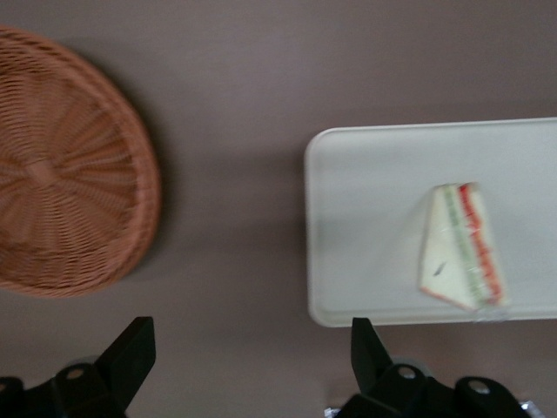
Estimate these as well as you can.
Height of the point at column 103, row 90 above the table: 5.8 cm.
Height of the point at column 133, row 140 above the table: 5.8 cm.
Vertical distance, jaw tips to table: 26.2 cm.
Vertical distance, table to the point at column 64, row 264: 2.2 cm.
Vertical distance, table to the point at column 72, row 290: 5.2 cm.
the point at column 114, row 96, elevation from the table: 5.9 cm.
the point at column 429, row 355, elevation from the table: 0.0 cm.
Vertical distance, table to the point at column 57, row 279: 4.0 cm.
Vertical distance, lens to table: 40.1 cm.
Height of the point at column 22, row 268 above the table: 3.3 cm.
